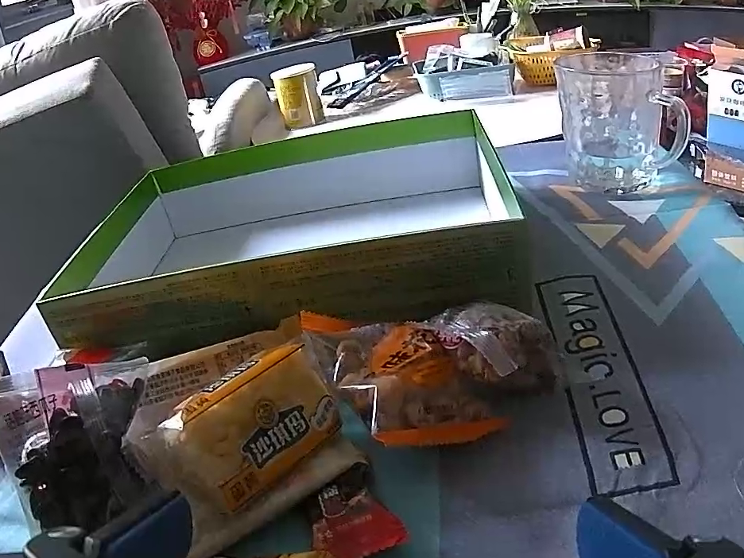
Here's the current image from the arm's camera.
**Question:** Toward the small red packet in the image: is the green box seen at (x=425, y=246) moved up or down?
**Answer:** down

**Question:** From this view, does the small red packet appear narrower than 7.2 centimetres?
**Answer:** yes

